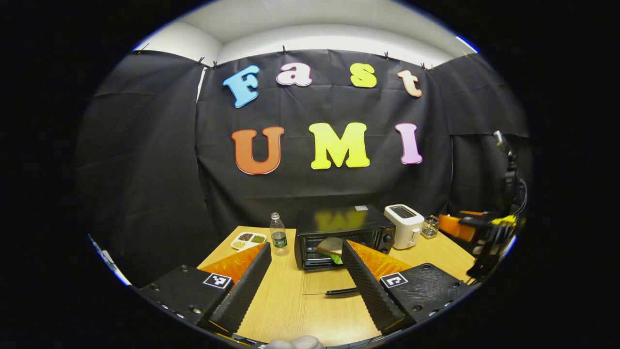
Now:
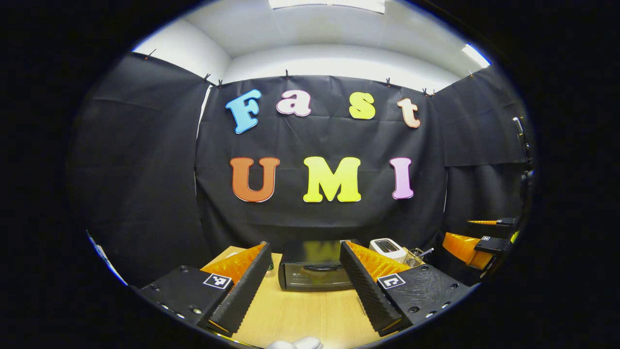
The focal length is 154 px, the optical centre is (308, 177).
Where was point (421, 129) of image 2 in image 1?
[423, 99]
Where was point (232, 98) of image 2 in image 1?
[229, 75]
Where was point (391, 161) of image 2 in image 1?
[397, 126]
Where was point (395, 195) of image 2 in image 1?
[404, 159]
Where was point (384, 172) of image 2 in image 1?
[391, 137]
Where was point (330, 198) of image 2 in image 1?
[339, 164]
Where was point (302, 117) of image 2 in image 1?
[303, 87]
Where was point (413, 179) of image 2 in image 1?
[420, 145]
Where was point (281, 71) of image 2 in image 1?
[278, 48]
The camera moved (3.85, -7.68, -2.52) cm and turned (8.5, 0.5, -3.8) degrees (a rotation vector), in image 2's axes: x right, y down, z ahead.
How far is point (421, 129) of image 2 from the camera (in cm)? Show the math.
Match in image 1: (423, 99)
Lens distortion: too large to triangulate
Depth by eye: about 83.4 cm
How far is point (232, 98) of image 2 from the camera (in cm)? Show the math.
Match in image 1: (229, 75)
Lens distortion: too large to triangulate
Depth by eye: about 88.0 cm
